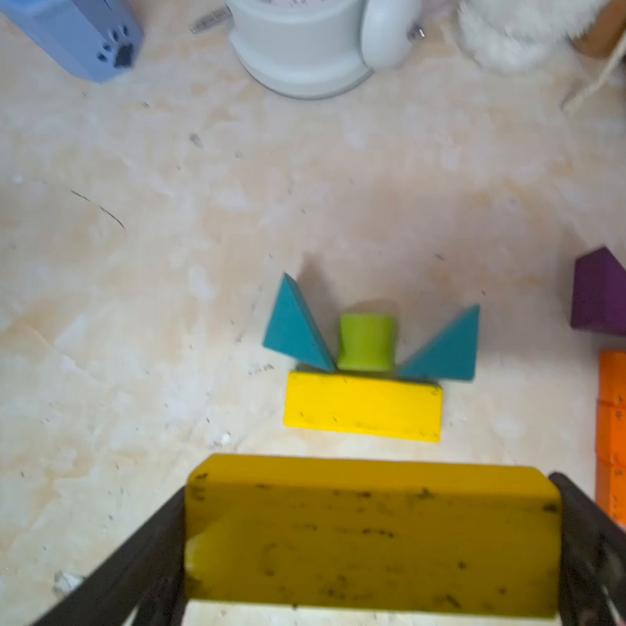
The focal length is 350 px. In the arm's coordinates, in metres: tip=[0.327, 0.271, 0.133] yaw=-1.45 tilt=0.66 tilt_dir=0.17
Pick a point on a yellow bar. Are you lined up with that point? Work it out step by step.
Yellow bar: at (370, 546)
Going straight down, the gripper lands at: (360, 509)
Offset right in the picture ≈ 0.003 m
Offset up in the picture ≈ -0.001 m
Picture right, in the arm's axes = (cos(yaw), sin(yaw)) = (cos(-1.45), sin(-1.45)) = (0.121, -0.993)
Picture up, in the arm's axes = (-sin(yaw), cos(yaw)) = (0.993, 0.121)
Move = offset right * picture right + offset up * picture up = 0.003 * (0.121, -0.993) + (-0.001) * (0.993, 0.121) = (-0.001, -0.003) m
Target = tip + move = (0.327, 0.271) + (-0.001, -0.003) = (0.326, 0.268) m
Length of the move = sqrt((-0.001)^2 + (-0.003)^2) = 0.003 m
Lined up (within 0.02 m)? 0.003 < 0.02, so yes
